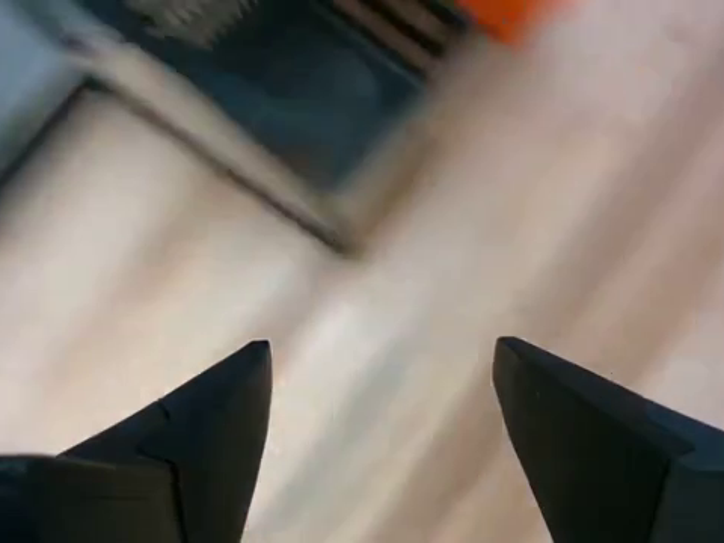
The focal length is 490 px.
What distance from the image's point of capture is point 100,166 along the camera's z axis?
33.7 centimetres

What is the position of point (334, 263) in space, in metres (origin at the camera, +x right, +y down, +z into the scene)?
(-0.018, -0.005, 0.316)

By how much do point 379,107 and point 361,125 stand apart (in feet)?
0.049

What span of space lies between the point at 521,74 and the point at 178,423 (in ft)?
1.110

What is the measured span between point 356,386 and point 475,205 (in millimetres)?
138

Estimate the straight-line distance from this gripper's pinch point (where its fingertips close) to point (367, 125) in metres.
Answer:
0.195

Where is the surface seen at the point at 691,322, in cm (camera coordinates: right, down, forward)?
(19.7, 3.0, 29.9)

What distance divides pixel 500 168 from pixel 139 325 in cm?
25.8

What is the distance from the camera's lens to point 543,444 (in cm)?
8.7

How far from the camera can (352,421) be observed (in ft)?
0.974

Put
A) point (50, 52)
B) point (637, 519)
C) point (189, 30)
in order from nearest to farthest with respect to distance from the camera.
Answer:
1. point (637, 519)
2. point (189, 30)
3. point (50, 52)

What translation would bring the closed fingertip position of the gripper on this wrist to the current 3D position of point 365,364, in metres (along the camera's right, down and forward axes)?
(-0.003, 0.037, 0.194)

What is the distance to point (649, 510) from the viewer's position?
0.063 metres

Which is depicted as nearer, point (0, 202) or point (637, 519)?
point (637, 519)

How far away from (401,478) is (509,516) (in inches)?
2.53

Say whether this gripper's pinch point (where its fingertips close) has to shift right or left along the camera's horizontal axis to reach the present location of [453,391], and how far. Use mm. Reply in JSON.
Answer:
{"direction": "right", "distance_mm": 50}

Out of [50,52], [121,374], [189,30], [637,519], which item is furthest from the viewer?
[50,52]

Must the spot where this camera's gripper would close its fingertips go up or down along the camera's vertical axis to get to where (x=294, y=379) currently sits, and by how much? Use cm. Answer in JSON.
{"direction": "down", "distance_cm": 4.7}

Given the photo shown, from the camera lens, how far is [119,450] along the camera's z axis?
59 millimetres

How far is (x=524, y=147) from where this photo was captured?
1.070 feet

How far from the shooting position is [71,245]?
326 millimetres

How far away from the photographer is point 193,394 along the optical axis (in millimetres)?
76

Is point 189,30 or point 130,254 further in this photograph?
point 130,254

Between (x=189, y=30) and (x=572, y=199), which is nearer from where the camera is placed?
(x=189, y=30)

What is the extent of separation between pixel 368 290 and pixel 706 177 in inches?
8.83

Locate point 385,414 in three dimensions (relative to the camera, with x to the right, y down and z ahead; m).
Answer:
(0.014, 0.087, 0.297)

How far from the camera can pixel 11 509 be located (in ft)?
0.116
